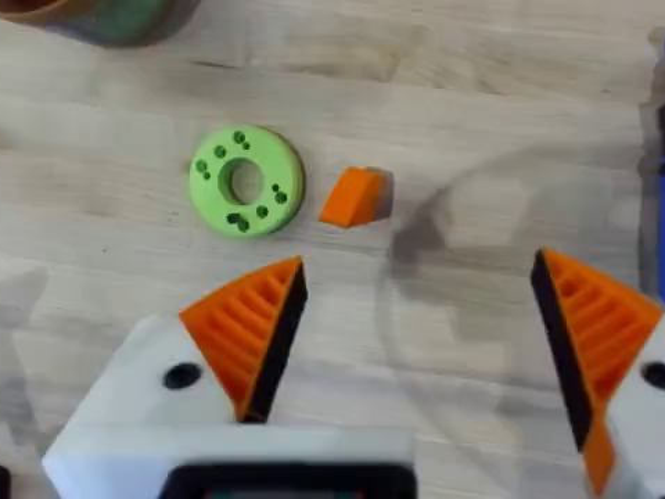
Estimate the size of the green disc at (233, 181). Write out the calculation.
True size ≈ 9.1 cm
Endpoints: (190, 181), (304, 181)
Size in pixels = 304 - 190 = 114 px
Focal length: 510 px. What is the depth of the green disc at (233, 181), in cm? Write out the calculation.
Depth = focal length · true size / size in pixels = 510 · 9.1 / 114 = 40.7 cm
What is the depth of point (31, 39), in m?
0.433
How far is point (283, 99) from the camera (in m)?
0.411
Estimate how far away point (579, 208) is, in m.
0.391
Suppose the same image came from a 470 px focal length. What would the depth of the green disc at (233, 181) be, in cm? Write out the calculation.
Depth = focal length · true size / size in pixels = 470 · 9.1 / 114 = 37.5 cm
